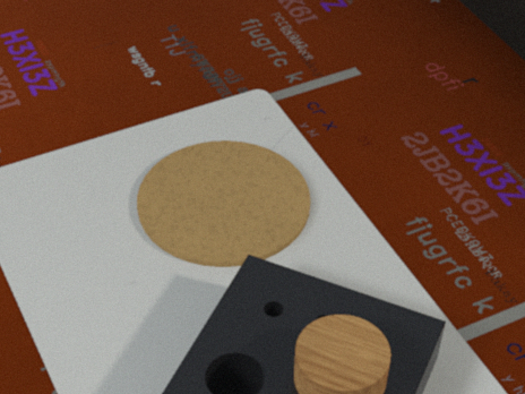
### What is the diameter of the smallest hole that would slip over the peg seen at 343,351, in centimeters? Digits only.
4.4

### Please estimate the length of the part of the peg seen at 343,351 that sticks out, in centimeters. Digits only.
2.0

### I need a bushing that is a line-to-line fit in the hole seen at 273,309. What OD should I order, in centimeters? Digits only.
1.0

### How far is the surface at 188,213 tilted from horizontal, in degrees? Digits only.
0

